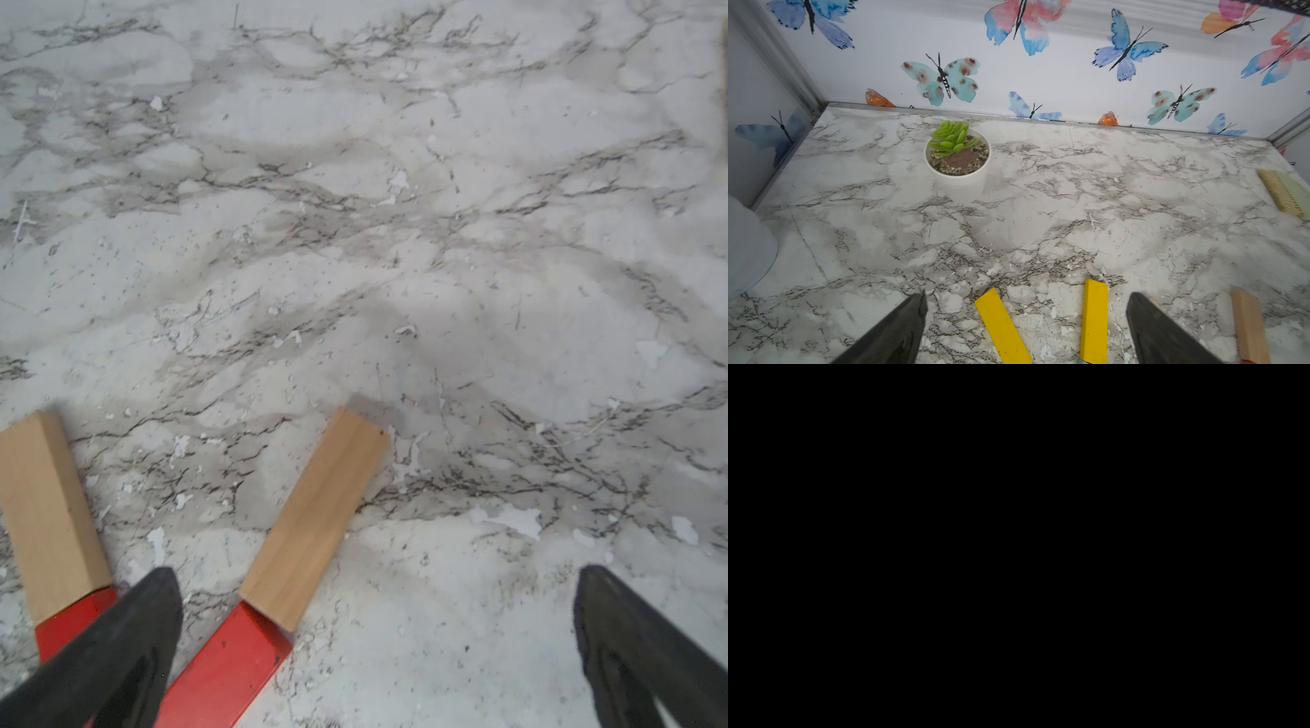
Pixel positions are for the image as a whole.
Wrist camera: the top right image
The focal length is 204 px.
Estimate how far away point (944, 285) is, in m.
0.276
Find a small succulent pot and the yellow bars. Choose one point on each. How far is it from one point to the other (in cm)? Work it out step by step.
Small succulent pot: pixel (959, 160), depth ≈ 28.1 cm
Yellow bars: pixel (1001, 328), depth ≈ 24.8 cm
Offset in the image plane ≈ 20.4 cm
Depth offset = 28.1 − 24.8 = 3.3 cm
Total distance = √(offset in the image plane² + depth offset²) = √(20.4² + 3.3²) = 20.7 cm
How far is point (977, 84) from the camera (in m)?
0.435
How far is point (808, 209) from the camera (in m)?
0.301
